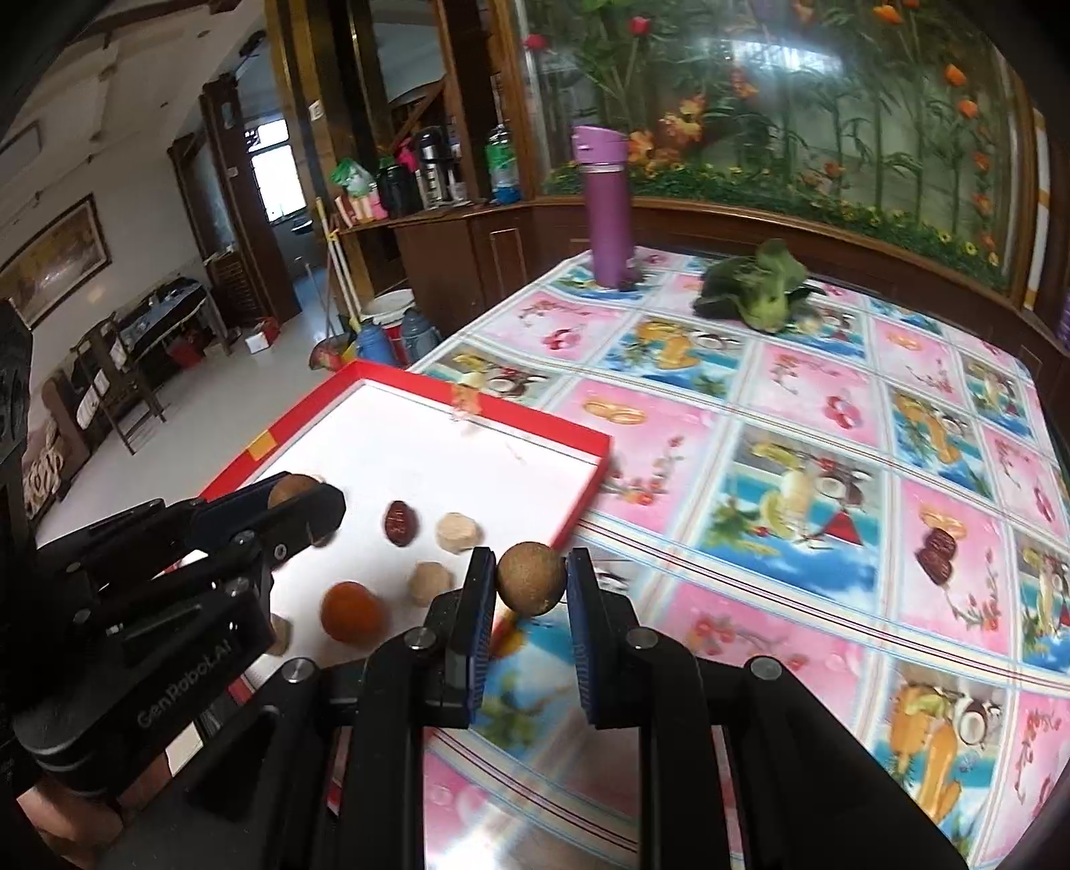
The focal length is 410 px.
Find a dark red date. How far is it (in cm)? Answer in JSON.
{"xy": [400, 523], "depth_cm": 23.1}
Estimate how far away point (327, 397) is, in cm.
33.5
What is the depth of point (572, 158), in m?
1.15
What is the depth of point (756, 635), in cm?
17.0
